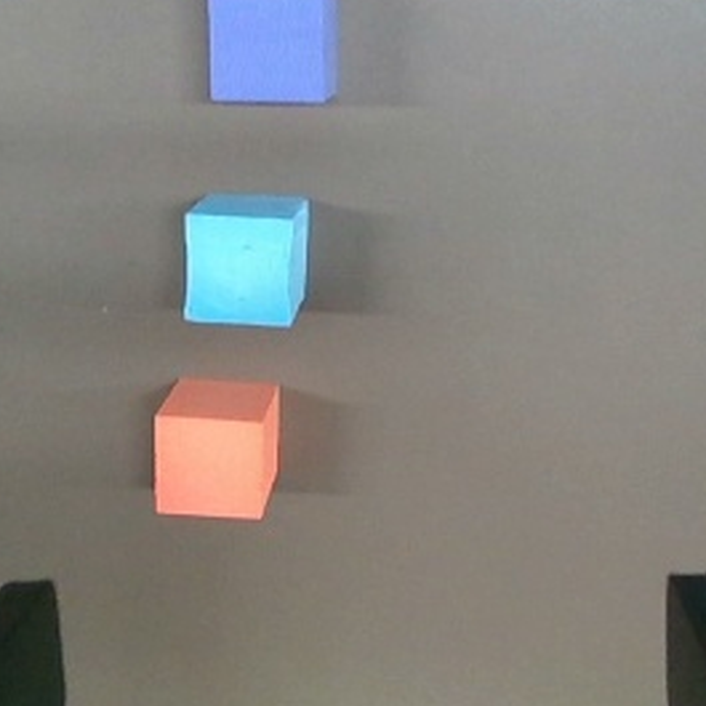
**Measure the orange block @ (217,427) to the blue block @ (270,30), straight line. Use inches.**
Approx. 8.9 inches

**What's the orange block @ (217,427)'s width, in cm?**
Approx. 6.8 centimetres

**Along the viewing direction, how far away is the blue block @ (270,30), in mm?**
Approx. 526 millimetres

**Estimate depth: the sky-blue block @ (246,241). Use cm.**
Approx. 55.6 centimetres

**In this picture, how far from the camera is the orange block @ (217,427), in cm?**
Approx. 58.4 centimetres

